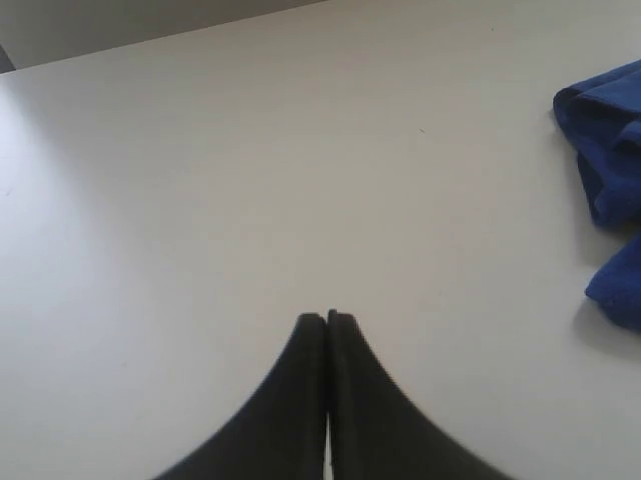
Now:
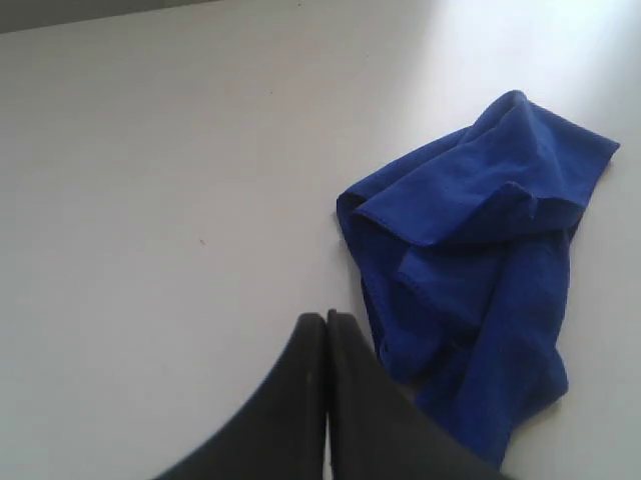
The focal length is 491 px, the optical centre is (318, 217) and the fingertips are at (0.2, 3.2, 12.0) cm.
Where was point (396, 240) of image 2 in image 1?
[617, 118]
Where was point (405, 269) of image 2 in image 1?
[628, 130]
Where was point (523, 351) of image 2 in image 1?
out of view
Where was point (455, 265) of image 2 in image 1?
out of view
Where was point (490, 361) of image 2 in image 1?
out of view
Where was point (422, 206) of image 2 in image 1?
out of view
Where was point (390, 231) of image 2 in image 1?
[611, 106]
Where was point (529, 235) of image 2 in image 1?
out of view
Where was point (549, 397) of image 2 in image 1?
out of view
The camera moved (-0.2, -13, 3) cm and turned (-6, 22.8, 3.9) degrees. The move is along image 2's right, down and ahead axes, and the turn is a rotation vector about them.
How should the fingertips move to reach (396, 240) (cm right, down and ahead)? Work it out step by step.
Match in image 1: (617, 118)
Lens distortion: small
With the camera's turn undone = (617, 118) rotated by (6, -22.8, -3.9) degrees = (388, 68)
Disparity in y = 68 - 240 = -172 px
Pixels from centre = 68 - 217 = -149 px
Depth = (focal length · move down - pixels from centre · move ahead) / disparity = (491 · (-13) - (-149) · 3) / (-172) = (-6383 - (-447)) / (-172) = -5936 / (-172) = 34.5 cm
Right of the camera = (x - centre x) · depth / focal length = (396 - 318) · 34.5 / 491 = 5.5 cm
Down from the camera = (y - centre y) · depth / focal length = (240 - 217) · 34.5 / 491 = 1.6 cm
Offset = (right, down, depth) - fingertips = (5.5, 1.6, 34.5) - (0.2, 3.2, 12.0) = (5.3, -1.6, 22.5) cm
If I closed now, would that point be between the fingertips? no
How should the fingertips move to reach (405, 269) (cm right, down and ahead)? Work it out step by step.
Match in image 1: (628, 130)
Lens distortion: small
With the camera's turn undone = (628, 130) rotated by (6, -22.8, -3.9) degrees = (397, 79)
Disparity in y = 79 - 269 = -190 px
Pixels from centre = 79 - 217 = -138 px
Depth = (focal length · move down - pixels from centre · move ahead) / disparity = (491 · (-13) - (-138) · 3) / (-190) = (-6383 - (-414)) / (-190) = -5969 / (-190) = 31.4 cm
Right of the camera = (x - centre x) · depth / focal length = (405 - 318) · 31.4 / 491 = 5.6 cm
Down from the camera = (y - centre y) · depth / focal length = (269 - 217) · 31.4 / 491 = 3.3 cm
Offset = (right, down, depth) - fingertips = (5.6, 3.3, 31.4) - (0.2, 3.2, 12.0) = (5.4, 0.1, 19.4) cm
If I closed now, would that point be between the fingertips? no
